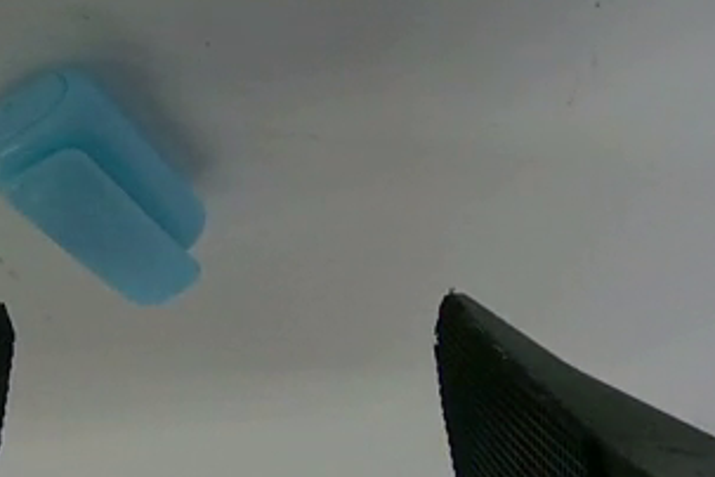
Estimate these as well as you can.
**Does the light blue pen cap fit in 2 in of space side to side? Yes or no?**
Yes

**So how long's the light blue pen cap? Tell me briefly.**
Approximately 1.8 in.

